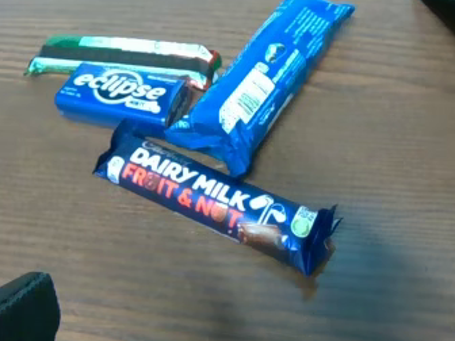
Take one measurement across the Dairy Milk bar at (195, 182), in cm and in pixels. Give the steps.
True span ≈ 13.8 cm
Edge pixels: (111, 142), (328, 245)
Span in pixels = sqrt((328 - 111)^2 + (245 - 142)^2) = 240 px
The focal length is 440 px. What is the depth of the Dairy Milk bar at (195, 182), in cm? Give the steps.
Distance from the camera = focal length * true span / span in pixels = 440 * 13.8 / 240 = 25.3 cm
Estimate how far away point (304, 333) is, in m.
0.209
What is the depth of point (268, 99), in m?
0.258
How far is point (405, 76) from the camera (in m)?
0.325
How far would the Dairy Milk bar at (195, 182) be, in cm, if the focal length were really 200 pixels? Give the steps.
Distance from the camera = focal length * true span / span in pixels = 200 * 13.8 / 240 = 11.5 cm
